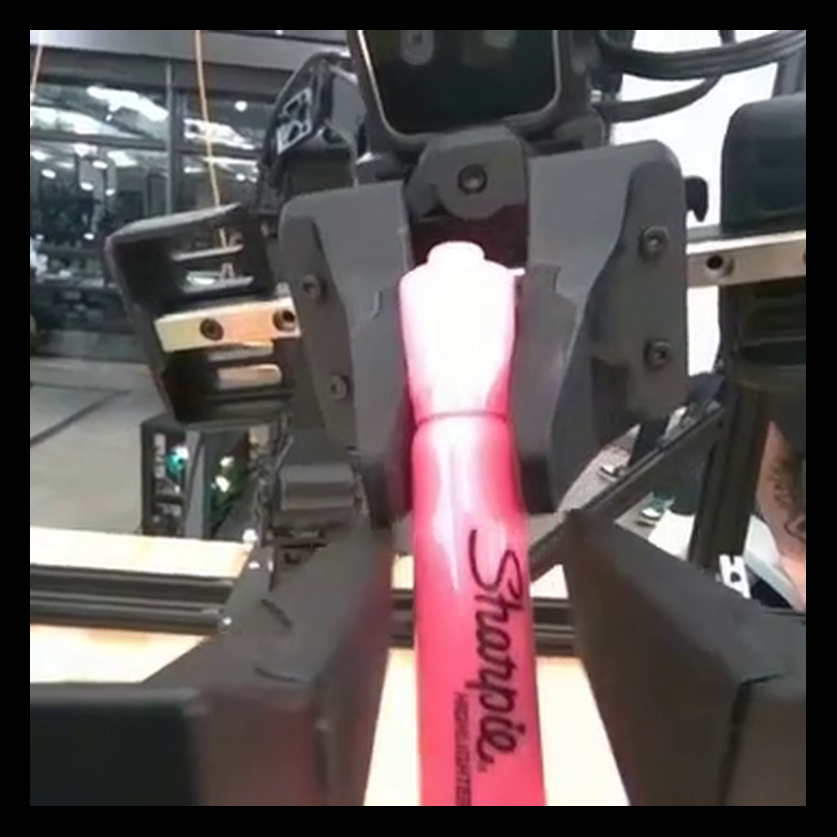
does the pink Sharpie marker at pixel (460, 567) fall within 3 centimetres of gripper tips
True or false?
true

